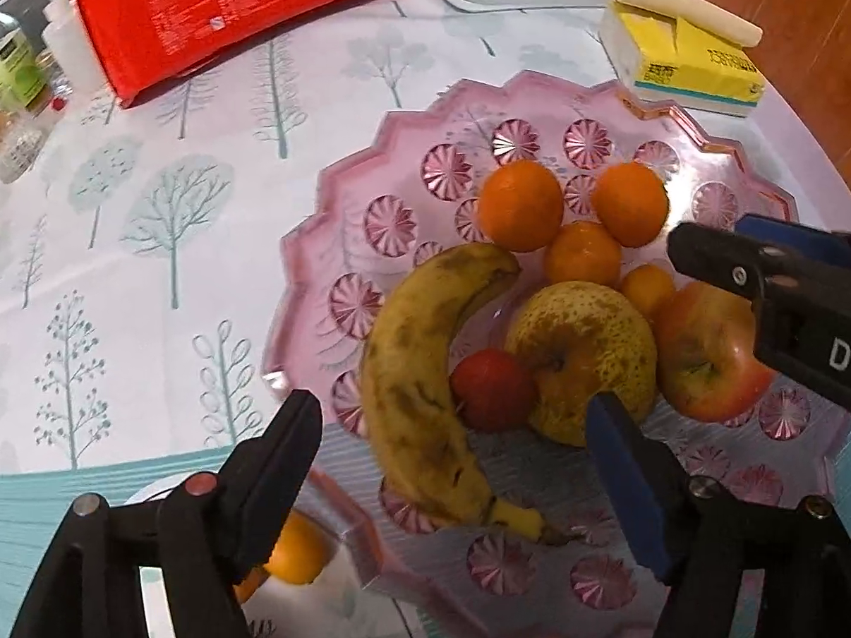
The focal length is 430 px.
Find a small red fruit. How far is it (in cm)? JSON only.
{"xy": [495, 388], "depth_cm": 15.6}
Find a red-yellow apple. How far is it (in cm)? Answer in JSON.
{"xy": [710, 375], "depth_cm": 15.3}
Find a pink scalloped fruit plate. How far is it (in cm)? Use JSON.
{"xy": [401, 200], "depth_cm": 20.5}
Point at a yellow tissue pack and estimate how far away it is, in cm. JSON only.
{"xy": [663, 57], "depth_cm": 27.3}
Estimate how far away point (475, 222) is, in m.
0.23
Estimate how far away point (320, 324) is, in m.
0.17
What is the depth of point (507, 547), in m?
0.14
